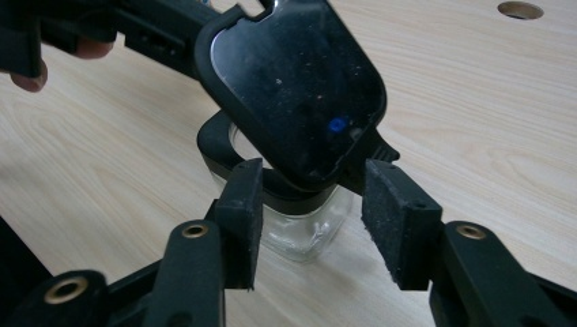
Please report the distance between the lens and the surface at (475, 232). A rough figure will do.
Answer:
0.07 m
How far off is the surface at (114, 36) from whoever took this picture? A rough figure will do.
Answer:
0.10 m
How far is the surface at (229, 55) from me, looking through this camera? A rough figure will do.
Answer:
0.10 m
